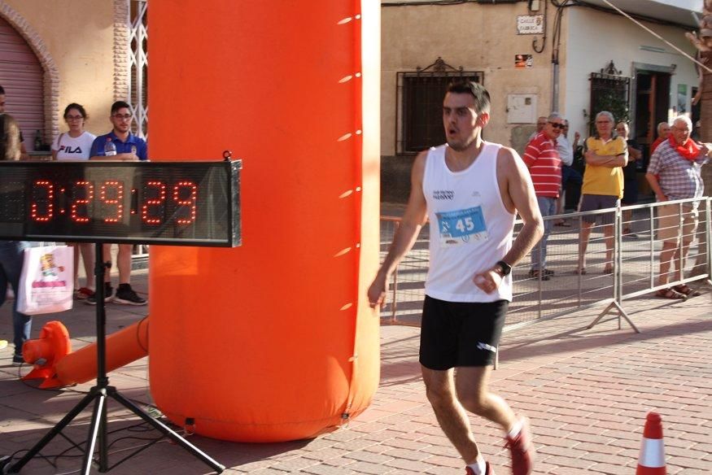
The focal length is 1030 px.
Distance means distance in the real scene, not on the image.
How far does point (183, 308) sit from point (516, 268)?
3.73m

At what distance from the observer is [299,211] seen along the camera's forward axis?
18.3 ft

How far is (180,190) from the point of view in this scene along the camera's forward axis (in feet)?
16.5

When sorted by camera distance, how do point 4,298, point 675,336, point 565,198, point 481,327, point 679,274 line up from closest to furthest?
1. point 481,327
2. point 4,298
3. point 675,336
4. point 679,274
5. point 565,198

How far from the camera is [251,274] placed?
557cm

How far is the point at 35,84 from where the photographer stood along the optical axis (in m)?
12.8

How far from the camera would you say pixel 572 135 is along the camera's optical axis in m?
21.4

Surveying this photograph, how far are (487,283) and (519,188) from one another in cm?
51

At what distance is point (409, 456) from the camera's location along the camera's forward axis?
5.70 meters

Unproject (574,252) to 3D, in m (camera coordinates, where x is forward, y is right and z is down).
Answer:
(9.27, 1.96, 0.14)

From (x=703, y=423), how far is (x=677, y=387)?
95 cm

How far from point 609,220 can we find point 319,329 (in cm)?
473

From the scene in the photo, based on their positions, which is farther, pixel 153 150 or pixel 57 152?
pixel 57 152

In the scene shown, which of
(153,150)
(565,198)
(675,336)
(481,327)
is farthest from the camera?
(565,198)

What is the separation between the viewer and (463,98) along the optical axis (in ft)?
16.2

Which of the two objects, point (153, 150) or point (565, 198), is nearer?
point (153, 150)

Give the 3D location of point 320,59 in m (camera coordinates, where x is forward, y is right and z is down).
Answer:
(5.58, -0.19, -0.96)

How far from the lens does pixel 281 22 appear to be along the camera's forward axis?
5.51 metres

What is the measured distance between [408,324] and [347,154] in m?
3.34

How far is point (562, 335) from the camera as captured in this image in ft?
30.6

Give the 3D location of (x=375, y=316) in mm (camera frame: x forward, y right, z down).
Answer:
(5980, 113, 461)

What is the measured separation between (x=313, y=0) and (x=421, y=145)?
16.6m
